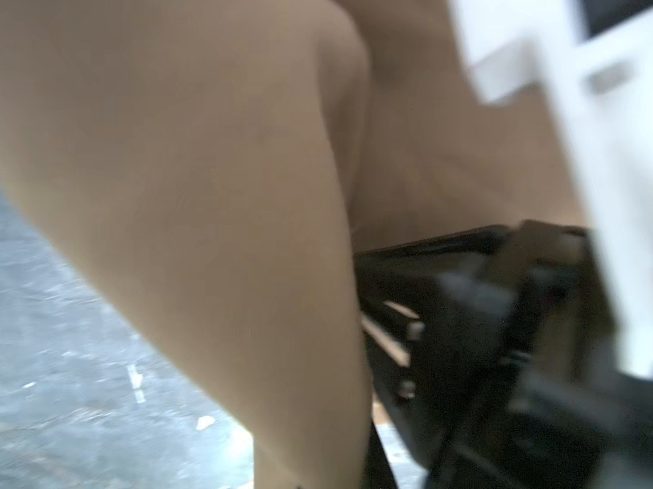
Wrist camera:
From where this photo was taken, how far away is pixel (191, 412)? About 0.184 meters
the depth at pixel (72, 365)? About 0.174 meters
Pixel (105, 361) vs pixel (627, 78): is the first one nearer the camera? No
